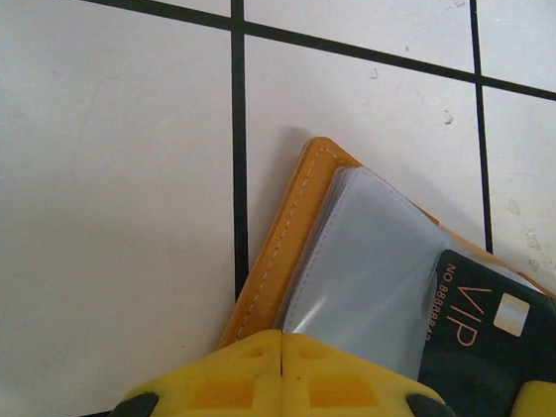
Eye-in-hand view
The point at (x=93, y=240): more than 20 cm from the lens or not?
Nope.
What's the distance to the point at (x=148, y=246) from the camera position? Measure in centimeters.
About 9.4 cm.
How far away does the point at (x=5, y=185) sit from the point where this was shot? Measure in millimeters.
About 82 mm.
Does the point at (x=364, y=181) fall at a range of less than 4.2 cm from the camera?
Nope.
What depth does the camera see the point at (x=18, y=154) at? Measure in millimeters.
About 84 mm.
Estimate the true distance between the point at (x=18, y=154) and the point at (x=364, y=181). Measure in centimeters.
About 8.2 cm.
